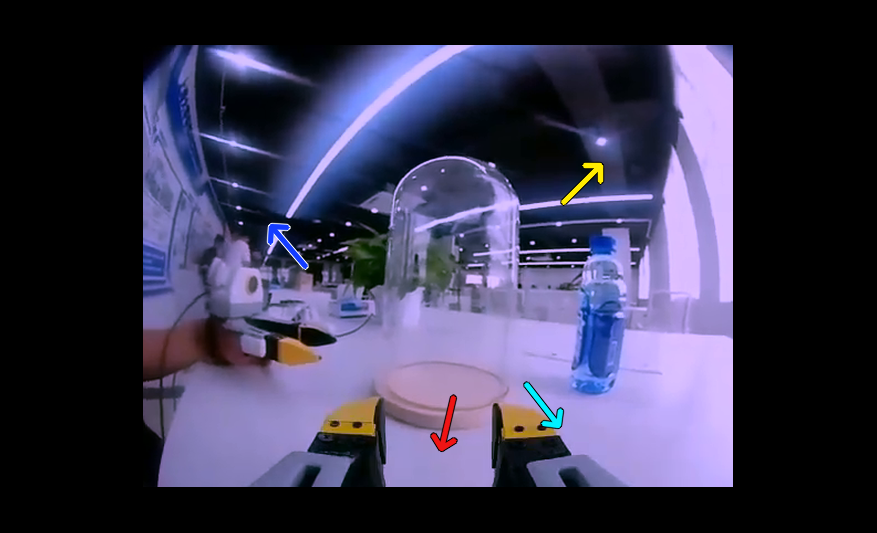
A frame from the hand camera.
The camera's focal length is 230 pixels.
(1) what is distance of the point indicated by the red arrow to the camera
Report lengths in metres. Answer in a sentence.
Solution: The depth of the point indicated by the red arrow is 0.14 m.
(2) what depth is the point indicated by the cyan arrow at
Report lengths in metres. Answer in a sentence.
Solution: The point indicated by the cyan arrow lies at roughly 0.16 m from the camera.
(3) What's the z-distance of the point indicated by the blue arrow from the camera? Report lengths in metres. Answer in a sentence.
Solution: The distance between the lens and the point indicated by the blue arrow is 4.47 m.
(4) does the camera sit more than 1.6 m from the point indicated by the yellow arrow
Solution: yes
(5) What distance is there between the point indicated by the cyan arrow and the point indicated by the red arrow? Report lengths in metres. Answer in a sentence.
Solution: The real-world distance between the point indicated by the cyan arrow and the point indicated by the red arrow is approximately 0.12 m.
